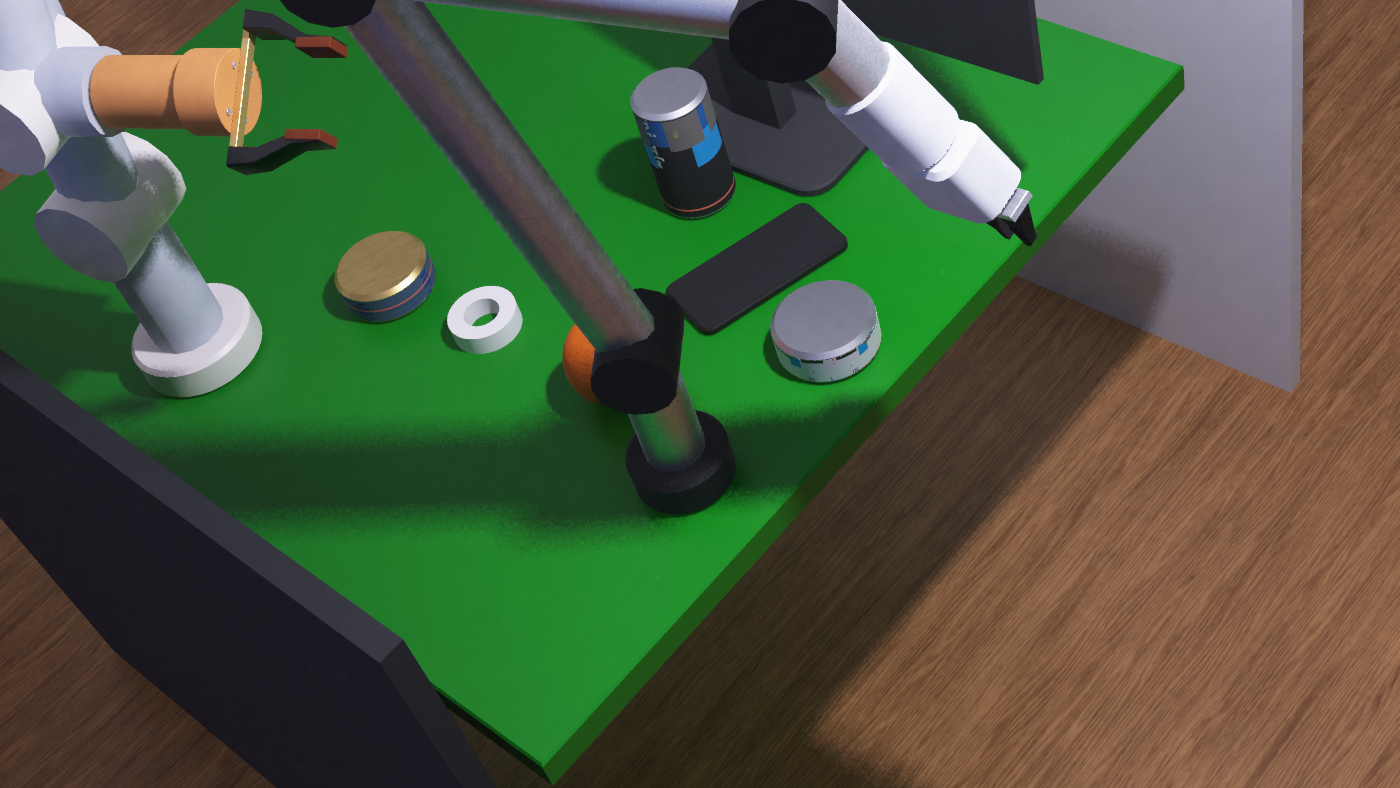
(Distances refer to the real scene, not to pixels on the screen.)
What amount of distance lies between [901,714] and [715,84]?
0.696 meters

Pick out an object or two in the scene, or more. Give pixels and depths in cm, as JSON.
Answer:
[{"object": "can", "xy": [826, 331], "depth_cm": 147.3}]

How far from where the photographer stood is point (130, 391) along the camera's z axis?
1.668 metres

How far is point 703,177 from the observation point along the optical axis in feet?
5.267

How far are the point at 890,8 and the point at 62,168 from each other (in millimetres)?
663

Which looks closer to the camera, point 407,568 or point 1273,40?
point 407,568

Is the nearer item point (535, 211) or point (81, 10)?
point (535, 211)

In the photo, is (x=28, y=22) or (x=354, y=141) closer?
(x=28, y=22)

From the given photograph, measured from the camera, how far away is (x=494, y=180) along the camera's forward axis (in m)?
1.199

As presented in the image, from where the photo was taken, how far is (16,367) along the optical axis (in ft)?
4.524

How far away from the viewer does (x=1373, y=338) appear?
84.70 inches

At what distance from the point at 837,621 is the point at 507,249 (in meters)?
0.637

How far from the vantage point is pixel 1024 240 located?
1217 millimetres

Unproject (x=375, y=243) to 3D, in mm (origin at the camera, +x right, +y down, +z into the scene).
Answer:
(-288, -133, 1667)

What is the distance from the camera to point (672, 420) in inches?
54.21

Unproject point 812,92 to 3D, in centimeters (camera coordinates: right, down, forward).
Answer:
(10.2, -27.3, 170.0)

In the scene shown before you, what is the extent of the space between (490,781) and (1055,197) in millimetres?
676

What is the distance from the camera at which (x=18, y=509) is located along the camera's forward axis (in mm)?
1895
